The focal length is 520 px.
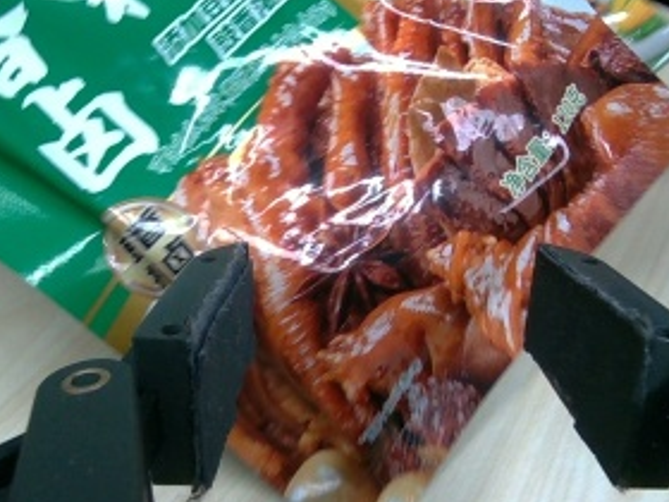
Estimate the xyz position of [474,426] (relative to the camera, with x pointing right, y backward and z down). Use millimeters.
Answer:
(42, -153, 52)

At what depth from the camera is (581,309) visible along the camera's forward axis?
0.271 feet

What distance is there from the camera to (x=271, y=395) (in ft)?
0.428

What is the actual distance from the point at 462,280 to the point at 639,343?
0.222 ft

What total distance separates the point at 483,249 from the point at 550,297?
1.87 inches

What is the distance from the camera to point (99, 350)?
0.511 ft

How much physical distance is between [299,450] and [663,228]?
7.15 inches

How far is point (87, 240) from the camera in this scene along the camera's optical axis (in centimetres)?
12.9

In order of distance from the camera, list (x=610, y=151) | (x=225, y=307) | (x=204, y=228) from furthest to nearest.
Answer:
(x=610, y=151) > (x=204, y=228) > (x=225, y=307)

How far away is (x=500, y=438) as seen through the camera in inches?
5.96

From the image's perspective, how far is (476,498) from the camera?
14.0cm

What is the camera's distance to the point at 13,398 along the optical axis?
144mm

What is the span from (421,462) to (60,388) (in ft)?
0.309

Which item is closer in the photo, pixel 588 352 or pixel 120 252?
pixel 588 352

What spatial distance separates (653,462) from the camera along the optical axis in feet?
0.237

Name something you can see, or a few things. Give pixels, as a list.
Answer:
- packet [378,142]

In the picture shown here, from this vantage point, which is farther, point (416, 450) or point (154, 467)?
point (416, 450)

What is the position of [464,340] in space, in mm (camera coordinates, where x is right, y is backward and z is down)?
(34, -135, 23)
